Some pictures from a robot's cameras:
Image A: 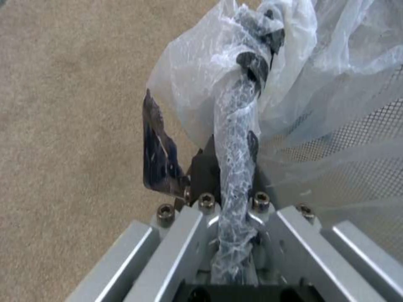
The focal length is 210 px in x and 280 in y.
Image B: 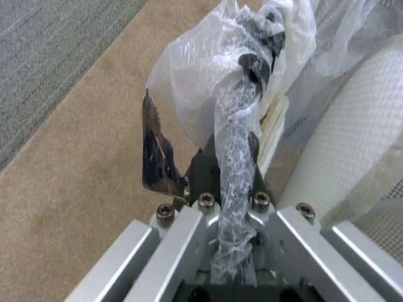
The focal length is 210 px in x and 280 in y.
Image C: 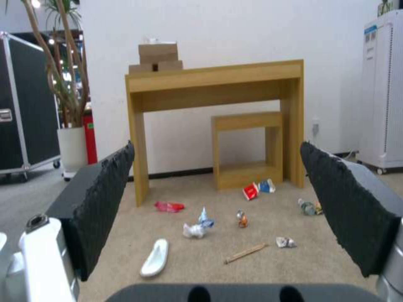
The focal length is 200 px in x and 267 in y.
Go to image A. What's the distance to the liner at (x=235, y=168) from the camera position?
about 0.106 meters
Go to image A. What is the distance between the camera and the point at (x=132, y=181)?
about 0.353 meters
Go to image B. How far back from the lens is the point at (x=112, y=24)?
about 0.608 meters
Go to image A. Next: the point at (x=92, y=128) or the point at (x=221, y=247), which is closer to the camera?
the point at (x=221, y=247)
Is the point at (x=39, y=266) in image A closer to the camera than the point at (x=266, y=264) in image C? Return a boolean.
true
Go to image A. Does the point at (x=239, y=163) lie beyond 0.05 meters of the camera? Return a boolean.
true
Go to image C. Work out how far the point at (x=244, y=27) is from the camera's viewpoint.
about 2.073 meters
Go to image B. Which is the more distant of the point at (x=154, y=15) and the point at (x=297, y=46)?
the point at (x=154, y=15)
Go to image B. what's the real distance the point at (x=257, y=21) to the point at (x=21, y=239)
about 0.473 meters
